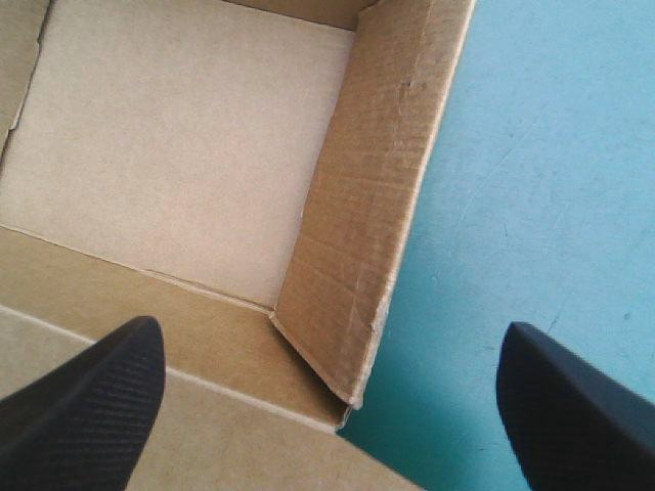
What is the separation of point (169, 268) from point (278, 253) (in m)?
0.069

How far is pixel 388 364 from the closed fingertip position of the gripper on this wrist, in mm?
180

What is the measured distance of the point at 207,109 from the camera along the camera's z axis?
314mm

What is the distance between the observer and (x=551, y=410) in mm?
97

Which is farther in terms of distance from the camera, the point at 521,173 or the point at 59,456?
the point at 521,173

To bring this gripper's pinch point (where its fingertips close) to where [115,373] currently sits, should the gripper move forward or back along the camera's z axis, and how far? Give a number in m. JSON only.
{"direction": "back", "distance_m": 0.026}

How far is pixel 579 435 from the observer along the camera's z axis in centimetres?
8.7

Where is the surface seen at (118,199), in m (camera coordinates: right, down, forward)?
(-0.131, -0.014, 0.320)

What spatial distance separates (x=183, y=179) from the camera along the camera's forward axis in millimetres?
314

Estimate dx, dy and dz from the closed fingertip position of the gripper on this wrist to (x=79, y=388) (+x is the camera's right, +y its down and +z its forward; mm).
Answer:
(-43, -4, -37)

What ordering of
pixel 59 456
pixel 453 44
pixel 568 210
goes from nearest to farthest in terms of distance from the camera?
pixel 59 456 < pixel 453 44 < pixel 568 210

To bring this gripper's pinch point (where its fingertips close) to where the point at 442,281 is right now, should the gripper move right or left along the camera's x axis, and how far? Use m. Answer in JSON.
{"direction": "right", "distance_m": 0.065}

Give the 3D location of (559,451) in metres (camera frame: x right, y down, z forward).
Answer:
(0.043, 0.043, 0.095)

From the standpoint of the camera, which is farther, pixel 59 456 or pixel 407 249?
pixel 407 249

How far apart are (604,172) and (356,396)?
20.0cm

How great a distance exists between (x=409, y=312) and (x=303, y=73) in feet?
0.512

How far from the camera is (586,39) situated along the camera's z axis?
0.287 m

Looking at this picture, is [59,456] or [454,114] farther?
[454,114]

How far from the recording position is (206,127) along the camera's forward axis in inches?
12.34

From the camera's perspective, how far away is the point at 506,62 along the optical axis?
0.960 feet

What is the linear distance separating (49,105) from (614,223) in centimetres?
34.8

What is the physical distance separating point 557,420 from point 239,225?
0.772 feet

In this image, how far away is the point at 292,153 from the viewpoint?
1.001 feet

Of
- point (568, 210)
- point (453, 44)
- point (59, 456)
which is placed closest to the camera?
point (59, 456)

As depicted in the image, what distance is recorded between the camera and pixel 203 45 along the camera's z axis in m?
0.316

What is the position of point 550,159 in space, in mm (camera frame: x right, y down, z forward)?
(126, -35, 286)

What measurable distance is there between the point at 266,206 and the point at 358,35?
11.4 centimetres
